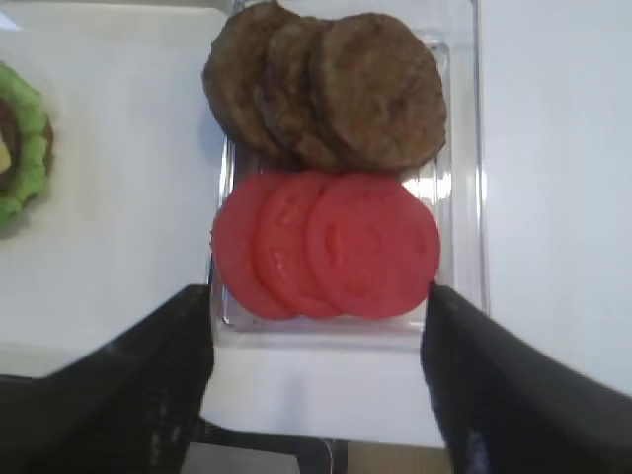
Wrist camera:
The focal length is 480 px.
Would you say the brown patty at pixel (376, 81) is left or right of the gripper? Tell me briefly.

Looks like right.

Looking down the gripper's axis, how far ahead of the tips is the brown patty at pixel (376, 81)? Tell me briefly.

Roughly 16.6cm ahead of the tips.

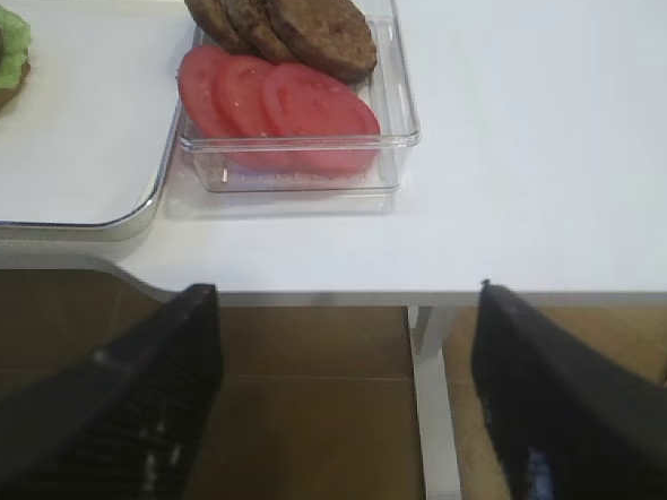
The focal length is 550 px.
Would you say the brown patty at pixel (318, 22) is left or right of the gripper? Tell me briefly.

Looks like left.

Looking down the gripper's axis, how far ahead of the tips is the brown patty at pixel (318, 22)? Tell me briefly.

Roughly 29.5cm ahead of the tips.

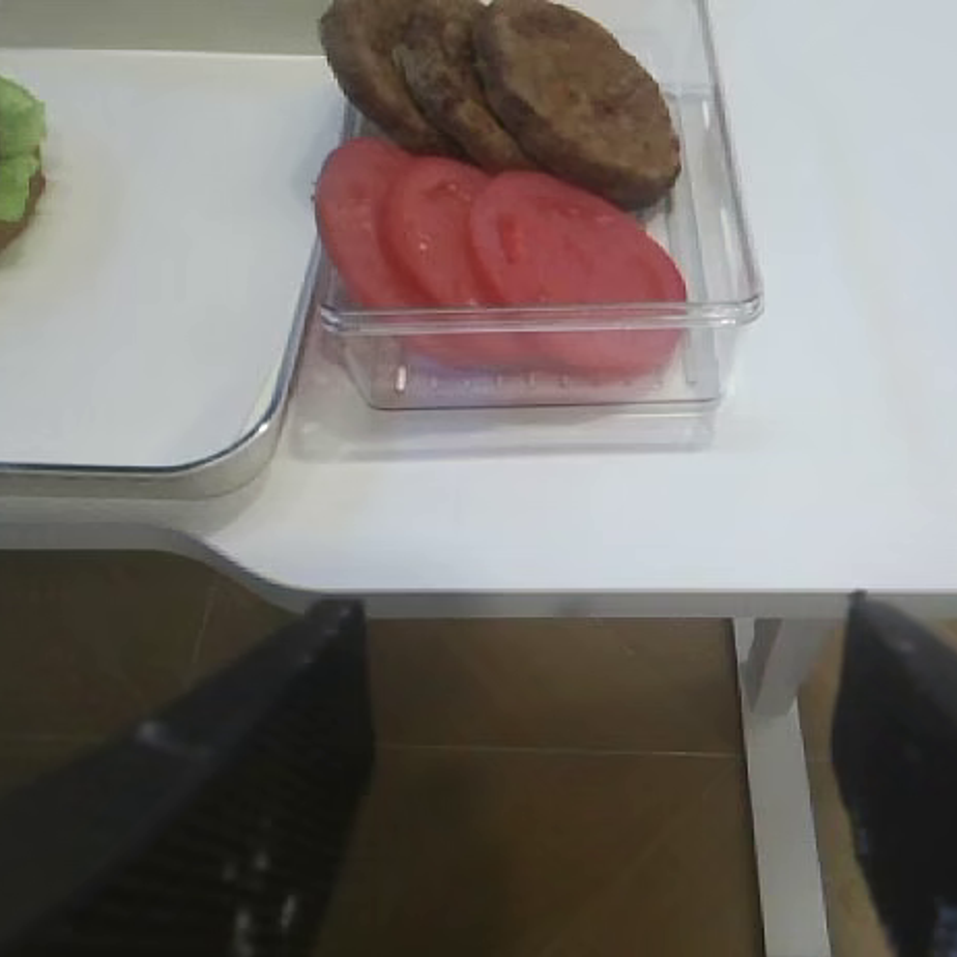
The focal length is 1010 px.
Would you say the brown patty at pixel (572, 94) is left or right of the gripper? Tell me briefly.

Looks like left.

Looking down the gripper's axis, how far ahead of the tips is the brown patty at pixel (572, 94)? Tell me briefly.

Roughly 29.3cm ahead of the tips.

